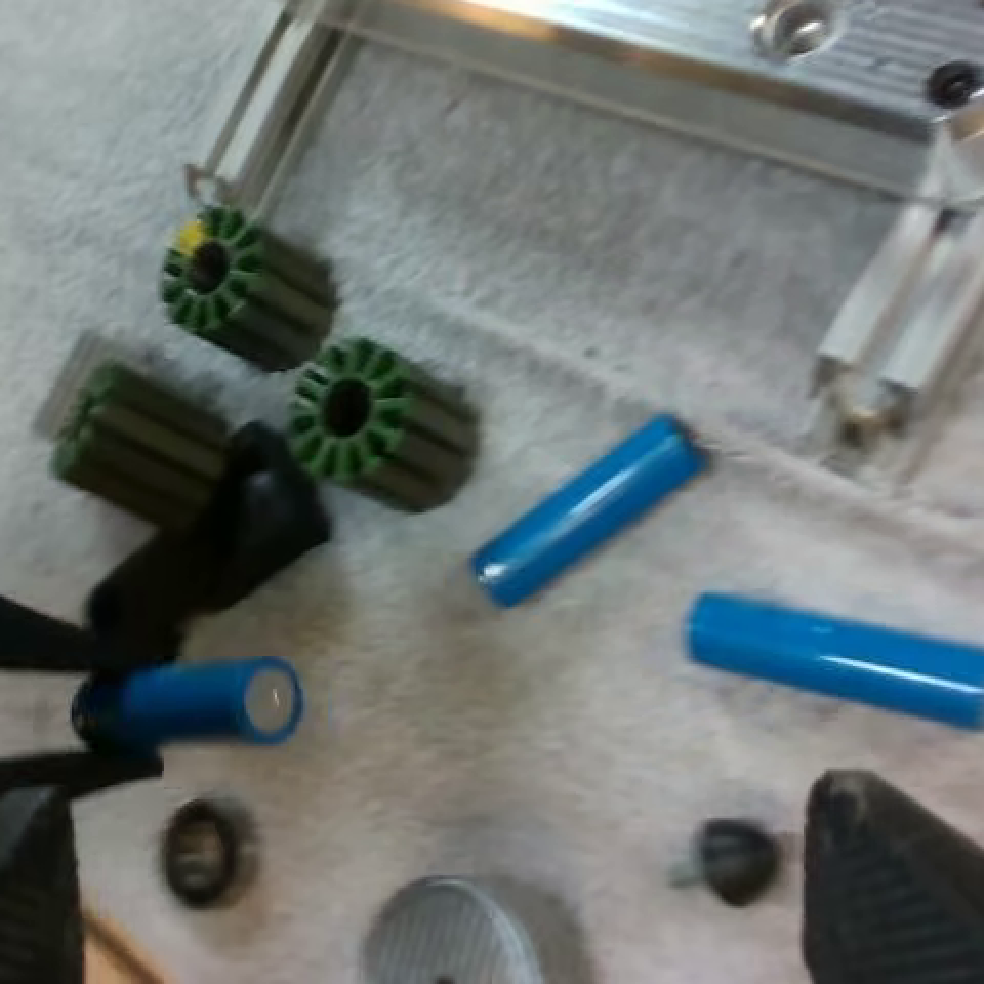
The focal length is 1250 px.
1. Judging by the image, how wide do you think the blue cylinder located at (654, 460) is? [inches]
0.7 inches
2. Need the blue cylinder located at (654, 460)'s length.
(A) 2.5 inches
(B) 1.5 inches
(C) 7.0 inches
(D) 4.2 inches
A
3. How far away does the blue cylinder located at (654, 460) sit from the point where this was shot?
(A) 12.2 inches
(B) 82.8 inches
(C) 23.1 inches
(D) 43.8 inches
A
